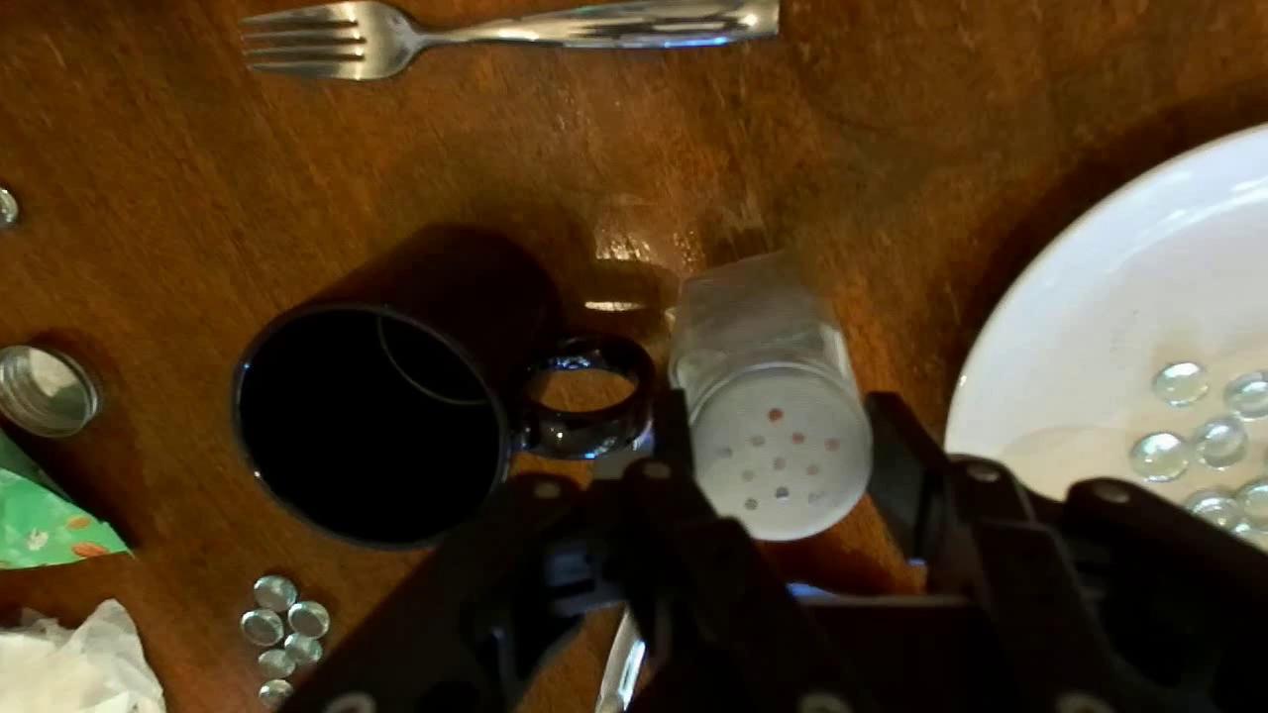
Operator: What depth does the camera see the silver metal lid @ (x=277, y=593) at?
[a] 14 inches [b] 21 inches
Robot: a
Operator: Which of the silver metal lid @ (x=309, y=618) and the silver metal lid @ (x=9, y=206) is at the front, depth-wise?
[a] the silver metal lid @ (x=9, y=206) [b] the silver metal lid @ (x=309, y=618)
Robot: a
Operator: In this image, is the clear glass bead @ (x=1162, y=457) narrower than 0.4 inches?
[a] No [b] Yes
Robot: a
